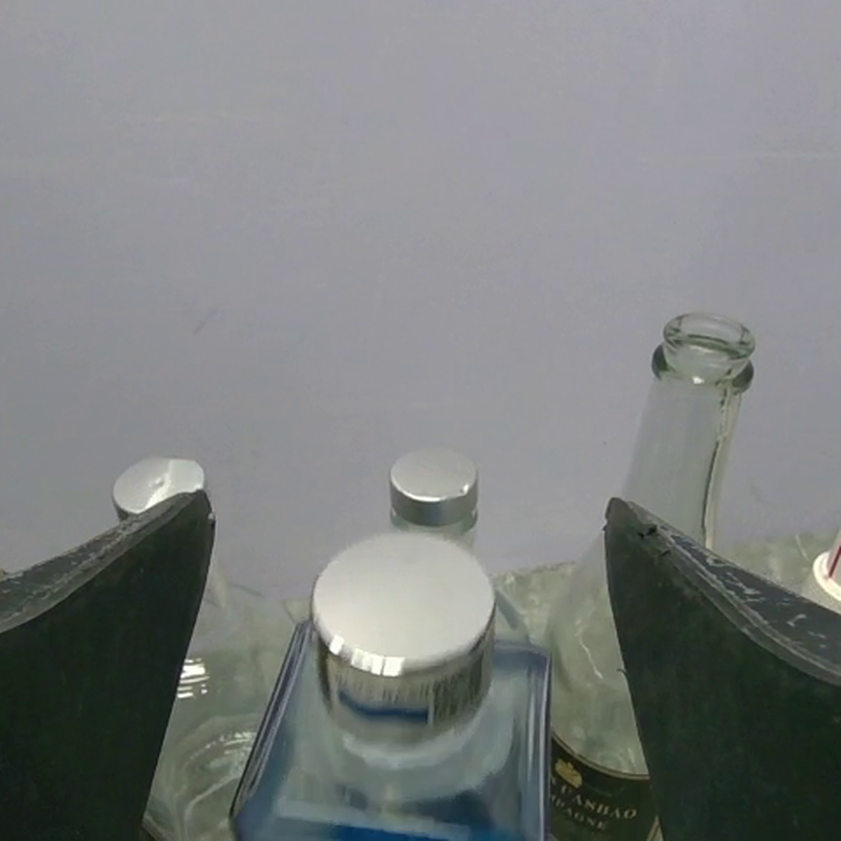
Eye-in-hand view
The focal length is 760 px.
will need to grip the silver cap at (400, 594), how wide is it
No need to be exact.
3 cm.
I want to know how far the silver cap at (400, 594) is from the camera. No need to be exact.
14 cm.
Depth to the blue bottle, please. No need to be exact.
14 cm.
